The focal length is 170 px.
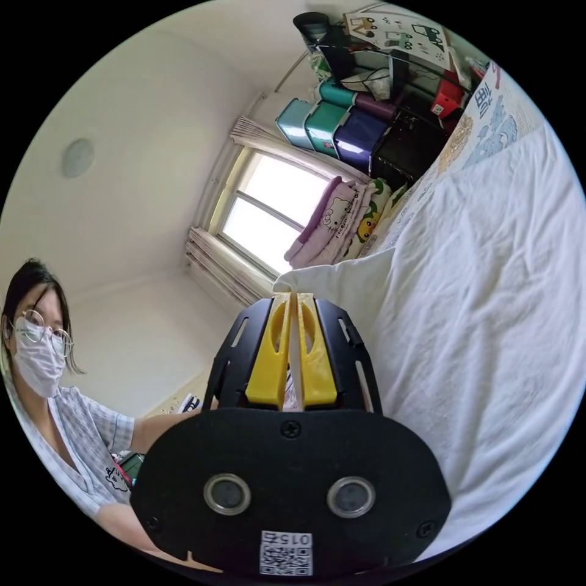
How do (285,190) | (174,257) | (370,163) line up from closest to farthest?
(370,163) < (285,190) < (174,257)

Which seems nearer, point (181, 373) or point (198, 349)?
point (181, 373)

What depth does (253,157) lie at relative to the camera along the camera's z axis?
2539 mm

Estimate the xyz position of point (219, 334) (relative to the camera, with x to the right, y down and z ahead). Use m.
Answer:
(-1.409, 0.700, 3.085)

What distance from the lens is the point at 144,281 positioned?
2.83 m

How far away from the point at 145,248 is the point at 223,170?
2.08 metres

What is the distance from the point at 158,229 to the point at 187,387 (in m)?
2.77

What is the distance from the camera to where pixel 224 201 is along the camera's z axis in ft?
9.71

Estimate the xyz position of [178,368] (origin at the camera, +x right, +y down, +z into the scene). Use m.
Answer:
(-1.766, 1.100, 2.185)

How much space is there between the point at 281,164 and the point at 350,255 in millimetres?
2234

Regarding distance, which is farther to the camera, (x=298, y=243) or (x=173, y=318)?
(x=173, y=318)

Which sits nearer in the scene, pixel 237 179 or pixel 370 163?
pixel 370 163

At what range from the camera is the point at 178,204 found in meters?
2.49

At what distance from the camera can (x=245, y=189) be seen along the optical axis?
9.491 ft

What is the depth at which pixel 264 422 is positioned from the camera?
0.05m

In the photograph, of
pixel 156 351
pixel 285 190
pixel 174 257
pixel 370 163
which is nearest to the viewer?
pixel 370 163

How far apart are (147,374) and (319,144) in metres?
3.92

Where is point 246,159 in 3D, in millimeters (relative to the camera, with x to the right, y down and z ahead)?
(-867, -2590, 2564)

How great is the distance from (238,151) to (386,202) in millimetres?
2805

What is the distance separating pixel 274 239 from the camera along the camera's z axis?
300.2cm

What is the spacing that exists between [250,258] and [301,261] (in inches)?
68.82

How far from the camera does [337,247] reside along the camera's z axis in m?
1.54

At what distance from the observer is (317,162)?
75.11 inches
